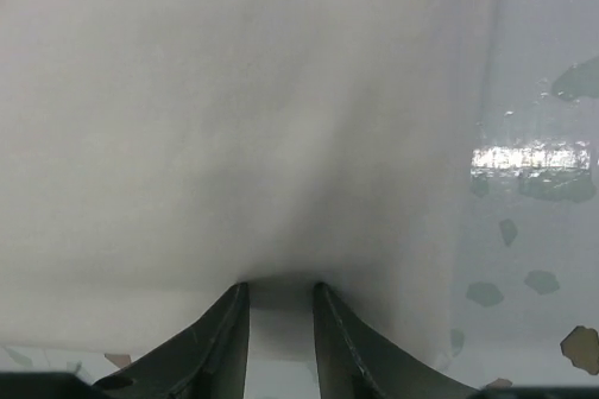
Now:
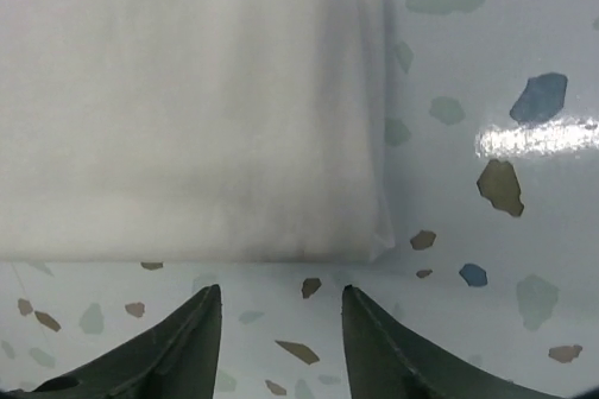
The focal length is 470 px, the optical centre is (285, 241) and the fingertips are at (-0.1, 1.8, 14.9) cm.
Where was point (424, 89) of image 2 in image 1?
[523, 262]
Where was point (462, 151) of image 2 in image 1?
[551, 317]
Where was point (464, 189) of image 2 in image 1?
[546, 348]
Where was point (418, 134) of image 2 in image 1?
[511, 299]
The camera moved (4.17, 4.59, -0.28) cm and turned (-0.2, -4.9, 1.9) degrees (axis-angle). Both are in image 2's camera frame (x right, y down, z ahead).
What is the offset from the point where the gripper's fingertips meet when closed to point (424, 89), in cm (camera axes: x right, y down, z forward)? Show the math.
Match in image 1: (523, 262)
Lens distortion: small
Corrected for the turn = (523, 262) rotated by (0.2, 4.9, -1.9) degrees = (576, 252)
Disparity in y = 252 - 89 = 163 px
Pixels from centre = 252 - 241 = 11 px
Depth = (focal length * move down - pixels from centre * move ahead) / disparity = (470 * 4.59 - 11 * (-0.28)) / 163 = (2157.3 - (-3.08)) / 163 = 2160.38 / 163 = 13.3 cm
Right of the camera = (x - centre x) * depth / focal length = (424 - 285) * 13.3 / 470 = 3.9 cm
Down from the camera = (y - centre y) * depth / focal length = (89 - 241) * 13.3 / 470 = -4.3 cm
From the fingertips = (right, down, depth) - fingertips = (3.9, -4.3, 13.3) - (-0.1, 1.8, 14.9) = (4.0, -6.1, -1.6) cm
Between the fingers? no
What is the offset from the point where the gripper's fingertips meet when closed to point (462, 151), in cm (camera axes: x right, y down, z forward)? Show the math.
Match in image 1: (551, 317)
Lens distortion: small
Corrected for the turn = (551, 317) rotated by (0.2, 4.9, -1.9) degrees = (609, 309)
Disparity in y = 309 - 151 = 158 px
Pixels from centre = 309 - 241 = 68 px
Depth = (focal length * move down - pixels from centre * move ahead) / disparity = (470 * 4.59 - 68 * (-0.28)) / 158 = (2157.3 - (-19.04)) / 158 = 2176.34 / 158 = 13.8 cm
Right of the camera = (x - centre x) * depth / focal length = (462 - 285) * 13.8 / 470 = 5.2 cm
Down from the camera = (y - centre y) * depth / focal length = (151 - 241) * 13.8 / 470 = -2.6 cm
From the fingertips = (right, down, depth) - fingertips = (5.2, -2.6, 13.8) - (-0.1, 1.8, 14.9) = (5.3, -4.4, -1.1) cm
Between the fingers? no
